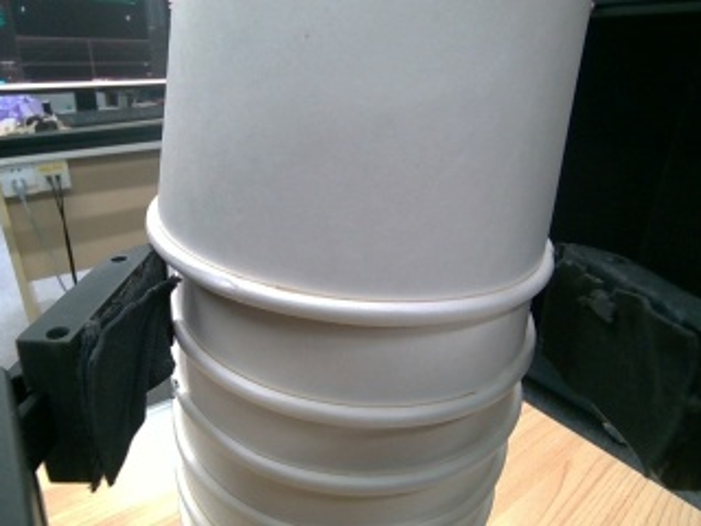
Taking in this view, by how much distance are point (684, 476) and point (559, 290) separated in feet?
0.116

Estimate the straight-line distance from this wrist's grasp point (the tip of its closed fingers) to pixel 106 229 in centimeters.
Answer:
150.8

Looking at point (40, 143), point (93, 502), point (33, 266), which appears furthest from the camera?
point (33, 266)

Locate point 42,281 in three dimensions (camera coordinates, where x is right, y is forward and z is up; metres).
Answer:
(-1.073, 1.563, -0.065)

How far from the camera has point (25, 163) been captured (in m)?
1.195

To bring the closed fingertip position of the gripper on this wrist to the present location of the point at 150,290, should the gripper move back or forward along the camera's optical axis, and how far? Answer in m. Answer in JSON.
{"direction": "back", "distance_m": 0.029}

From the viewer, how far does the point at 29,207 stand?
48.90 inches

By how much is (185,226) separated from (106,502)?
1.206 ft

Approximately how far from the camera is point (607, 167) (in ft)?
3.472

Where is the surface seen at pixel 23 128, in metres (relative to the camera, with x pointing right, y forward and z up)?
(-0.945, 1.286, 0.390)

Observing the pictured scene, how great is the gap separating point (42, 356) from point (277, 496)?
0.043 meters

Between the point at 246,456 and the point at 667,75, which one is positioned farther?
the point at 667,75

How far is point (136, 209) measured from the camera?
145.1 cm

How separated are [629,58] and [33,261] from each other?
1557 millimetres

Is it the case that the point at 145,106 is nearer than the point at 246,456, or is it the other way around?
the point at 246,456

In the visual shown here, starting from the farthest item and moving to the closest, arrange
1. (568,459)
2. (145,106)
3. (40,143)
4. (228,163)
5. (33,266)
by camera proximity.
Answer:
(145,106)
(33,266)
(40,143)
(568,459)
(228,163)

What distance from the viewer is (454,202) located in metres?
0.063

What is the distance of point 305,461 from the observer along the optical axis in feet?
0.242

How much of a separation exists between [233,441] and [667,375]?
0.226ft

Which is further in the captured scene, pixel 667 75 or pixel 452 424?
pixel 667 75

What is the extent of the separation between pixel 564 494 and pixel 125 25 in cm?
182.4

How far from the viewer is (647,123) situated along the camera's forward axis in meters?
0.971

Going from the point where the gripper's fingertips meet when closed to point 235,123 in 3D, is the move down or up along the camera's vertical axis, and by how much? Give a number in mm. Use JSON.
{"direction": "up", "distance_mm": 20}

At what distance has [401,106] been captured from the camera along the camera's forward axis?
0.187ft

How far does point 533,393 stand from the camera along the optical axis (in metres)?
1.419

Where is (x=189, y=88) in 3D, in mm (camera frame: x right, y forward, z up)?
(-22, 64, 24)

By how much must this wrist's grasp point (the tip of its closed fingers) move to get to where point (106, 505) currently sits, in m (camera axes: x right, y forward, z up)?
(-0.183, 0.228, -0.180)
